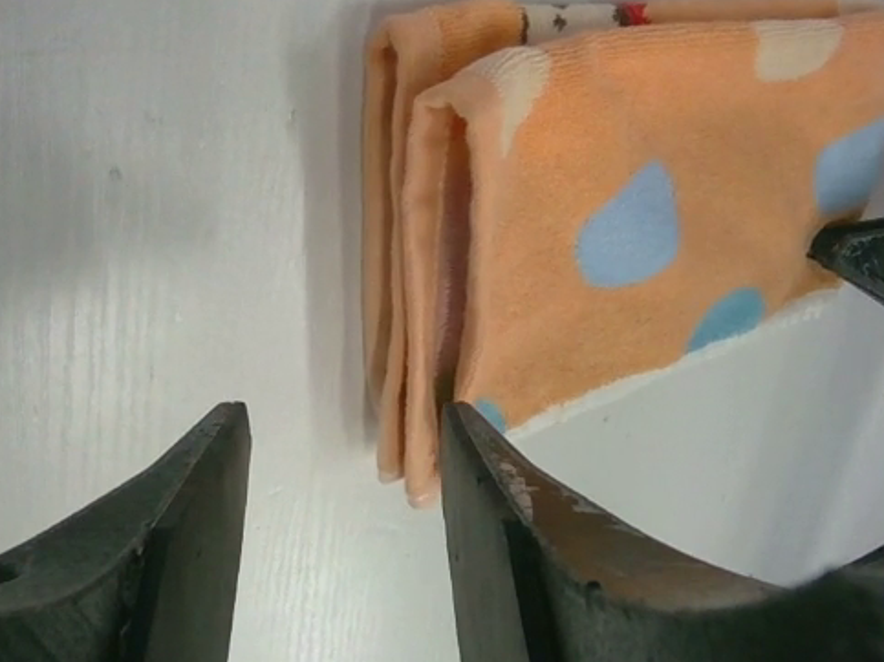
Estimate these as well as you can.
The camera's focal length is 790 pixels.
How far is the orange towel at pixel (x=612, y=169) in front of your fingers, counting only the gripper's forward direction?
3.5 inches forward.

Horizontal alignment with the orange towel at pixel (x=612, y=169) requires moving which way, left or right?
The answer is right.

